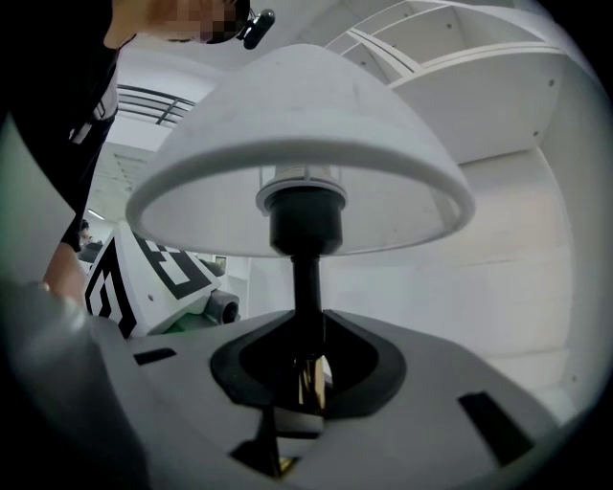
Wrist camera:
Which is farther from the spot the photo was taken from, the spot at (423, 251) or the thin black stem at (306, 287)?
spot at (423, 251)

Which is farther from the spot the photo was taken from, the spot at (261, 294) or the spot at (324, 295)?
spot at (324, 295)

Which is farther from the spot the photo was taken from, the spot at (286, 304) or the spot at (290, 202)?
spot at (286, 304)

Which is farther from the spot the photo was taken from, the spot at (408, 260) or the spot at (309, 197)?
spot at (408, 260)

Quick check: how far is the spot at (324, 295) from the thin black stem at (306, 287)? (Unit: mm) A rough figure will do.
405

